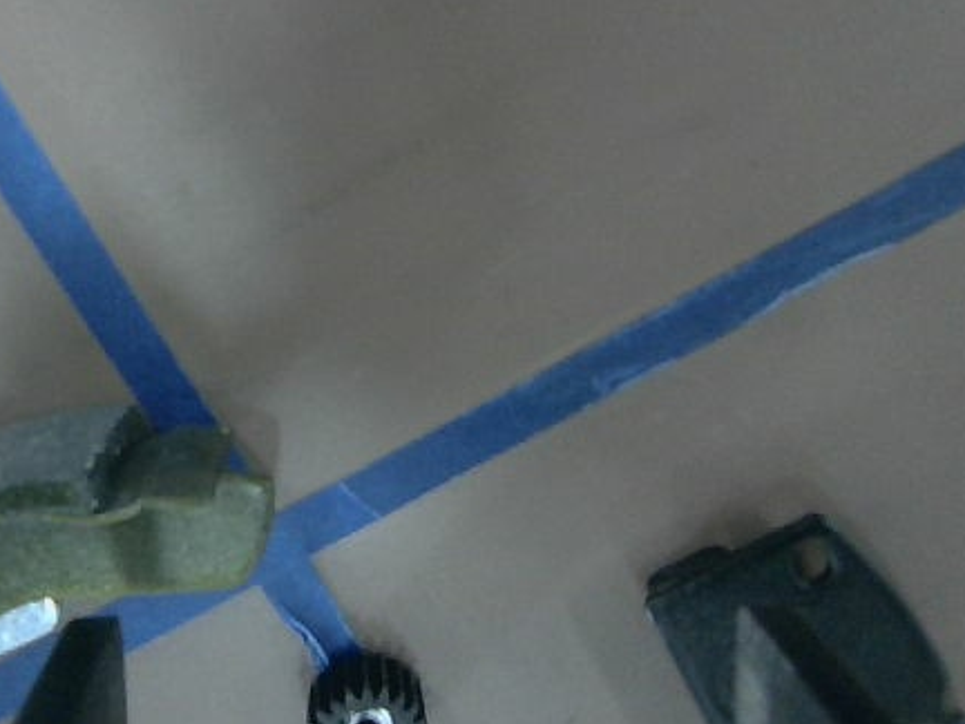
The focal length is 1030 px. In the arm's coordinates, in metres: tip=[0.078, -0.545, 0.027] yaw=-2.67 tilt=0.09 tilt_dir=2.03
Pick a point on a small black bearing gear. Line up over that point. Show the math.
Small black bearing gear: pixel (365, 700)
Where the gripper would land: (411, 554)
Error right in the image ≈ -0.009 m
Error up in the image ≈ -0.022 m
Image right, in the arm's axes = (cos(yaw), sin(yaw)) = (cos(-2.67), sin(-2.67)) = (-0.891, -0.454)
Image up, in the arm's axes = (-sin(yaw), cos(yaw)) = (0.454, -0.891)
Move = error right * image right + error up * image up = -0.009 * (-0.891, -0.454) + (-0.022) * (0.454, -0.891) = (-0.002, 0.024) m
Goal = tip + move = (0.078, -0.545) + (-0.002, 0.024) = (0.076, -0.521) m
Length of the move = sqrt((-0.002)^2 + 0.024^2) = 0.024 m
Lined up to begin with (within 0.02 m)? 0.024 >= 0.02, so no
